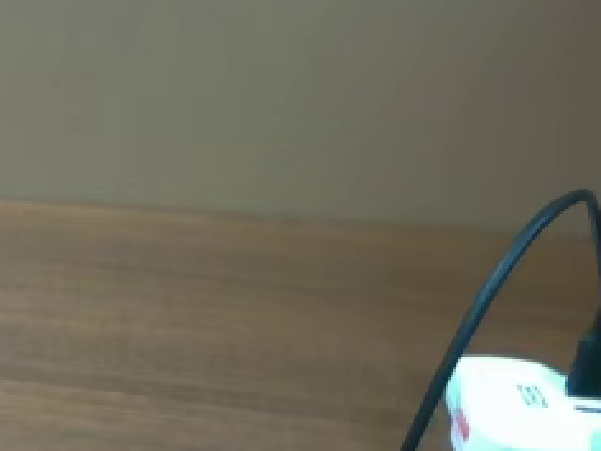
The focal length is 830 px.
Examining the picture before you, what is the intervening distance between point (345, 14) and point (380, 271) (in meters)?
0.177

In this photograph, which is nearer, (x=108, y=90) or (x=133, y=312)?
(x=133, y=312)

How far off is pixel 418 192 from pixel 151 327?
25.7 centimetres

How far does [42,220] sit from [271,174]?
6.92 inches

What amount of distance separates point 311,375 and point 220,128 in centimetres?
23.0

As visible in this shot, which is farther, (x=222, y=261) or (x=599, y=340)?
(x=222, y=261)

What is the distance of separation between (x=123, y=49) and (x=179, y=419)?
0.960ft

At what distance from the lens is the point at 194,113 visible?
2.000 feet

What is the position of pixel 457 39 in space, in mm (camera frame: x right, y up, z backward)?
(102, 127, -606)

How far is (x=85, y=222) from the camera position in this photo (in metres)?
0.597

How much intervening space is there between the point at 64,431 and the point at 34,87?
0.989ft

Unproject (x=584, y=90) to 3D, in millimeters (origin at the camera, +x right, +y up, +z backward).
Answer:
(188, 93, -630)

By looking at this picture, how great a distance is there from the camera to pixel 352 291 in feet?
1.810

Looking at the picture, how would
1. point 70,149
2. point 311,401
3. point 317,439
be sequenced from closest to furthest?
point 317,439, point 311,401, point 70,149

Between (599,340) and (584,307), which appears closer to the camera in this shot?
(599,340)

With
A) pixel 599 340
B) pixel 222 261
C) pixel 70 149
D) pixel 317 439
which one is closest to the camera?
pixel 599 340

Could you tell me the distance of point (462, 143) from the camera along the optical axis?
2.095 feet

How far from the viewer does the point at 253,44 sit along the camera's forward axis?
1.944 ft

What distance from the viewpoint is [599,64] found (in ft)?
2.043

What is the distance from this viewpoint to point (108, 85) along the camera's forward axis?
594 millimetres

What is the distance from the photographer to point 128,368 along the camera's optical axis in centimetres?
43.9

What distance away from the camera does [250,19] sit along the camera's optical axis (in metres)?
0.584

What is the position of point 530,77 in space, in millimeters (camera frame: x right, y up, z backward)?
(152, 102, -623)
